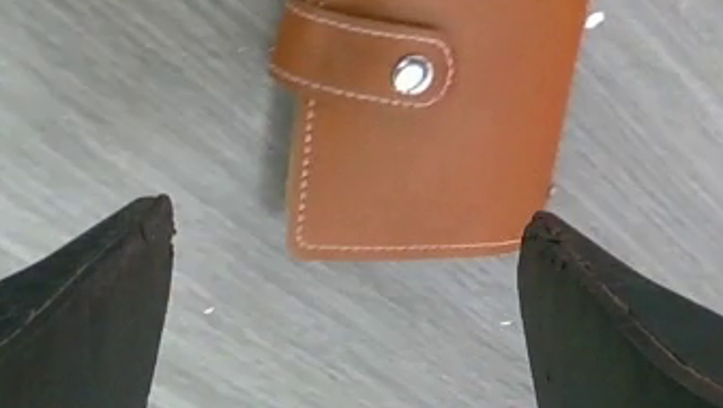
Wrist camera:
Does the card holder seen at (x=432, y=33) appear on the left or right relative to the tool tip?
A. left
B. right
B

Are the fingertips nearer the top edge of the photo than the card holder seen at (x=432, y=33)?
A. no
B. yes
A

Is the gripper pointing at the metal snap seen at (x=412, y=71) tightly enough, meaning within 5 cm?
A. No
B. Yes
B

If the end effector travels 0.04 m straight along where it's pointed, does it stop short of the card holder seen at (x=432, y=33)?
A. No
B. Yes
B

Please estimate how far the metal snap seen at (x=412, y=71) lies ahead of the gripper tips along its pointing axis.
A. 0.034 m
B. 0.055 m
B

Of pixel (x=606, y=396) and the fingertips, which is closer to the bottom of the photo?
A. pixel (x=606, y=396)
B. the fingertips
A

